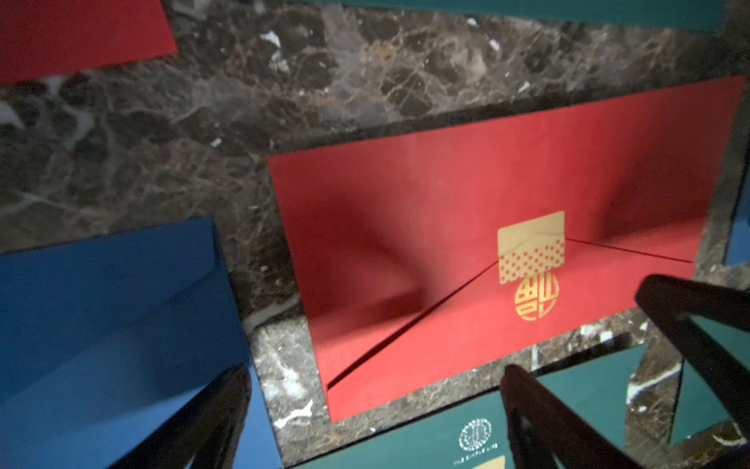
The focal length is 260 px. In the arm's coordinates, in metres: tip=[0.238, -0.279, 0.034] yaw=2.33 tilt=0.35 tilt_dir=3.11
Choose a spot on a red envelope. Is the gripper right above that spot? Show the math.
Red envelope: at (397, 209)
Where the gripper would land: (357, 343)
Gap right in the picture ≈ 0.016 m
Gap up in the picture ≈ 0.053 m
Picture right, in the arm's axes = (cos(yaw), sin(yaw)) = (cos(2.33), sin(2.33)) = (-0.688, 0.725)
Picture up, in the arm's axes = (-sin(yaw), cos(yaw)) = (-0.725, -0.688)
Move = gap right * picture right + gap up * picture up = 0.016 * (-0.688, 0.725) + 0.053 * (-0.725, -0.688) = (-0.049, -0.025) m
Target = tip + move = (0.238, -0.279) + (-0.049, -0.025) = (0.189, -0.304) m
Length of the move = sqrt((-0.049)^2 + (-0.025)^2) = 0.055 m
Lined up (within 0.02 m)? 0.055 >= 0.02, so no
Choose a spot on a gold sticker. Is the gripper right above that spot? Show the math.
Gold sticker: at (537, 292)
Where the gripper would land: (357, 343)
Gap right in the picture ≈ 0.093 m
Gap up in the picture ≈ 0.011 m
Picture right, in the arm's axes = (cos(yaw), sin(yaw)) = (cos(2.33), sin(2.33)) = (-0.688, 0.725)
Picture up, in the arm's axes = (-sin(yaw), cos(yaw)) = (-0.725, -0.688)
Move = gap right * picture right + gap up * picture up = 0.093 * (-0.688, 0.725) + 0.011 * (-0.725, -0.688) = (-0.072, 0.060) m
Target = tip + move = (0.238, -0.279) + (-0.072, 0.060) = (0.166, -0.219) m
Length of the move = sqrt((-0.072)^2 + 0.060^2) = 0.094 m
Lined up (within 0.02 m)? 0.094 >= 0.02, so no
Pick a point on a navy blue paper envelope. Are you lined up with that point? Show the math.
Navy blue paper envelope: at (121, 329)
Where the gripper would land: (357, 343)
Gap right in the picture ≈ -0.083 m
Gap up in the picture ≈ 0.018 m
Picture right, in the arm's axes = (cos(yaw), sin(yaw)) = (cos(2.33), sin(2.33)) = (-0.688, 0.725)
Picture up, in the arm's axes = (-sin(yaw), cos(yaw)) = (-0.725, -0.688)
Move = gap right * picture right + gap up * picture up = -0.083 * (-0.688, 0.725) + 0.018 * (-0.725, -0.688) = (0.044, -0.073) m
Target = tip + move = (0.238, -0.279) + (0.044, -0.073) = (0.282, -0.352) m
Length of the move = sqrt(0.044^2 + (-0.073)^2) = 0.085 m
Lined up (within 0.02 m)? 0.085 >= 0.02, so no
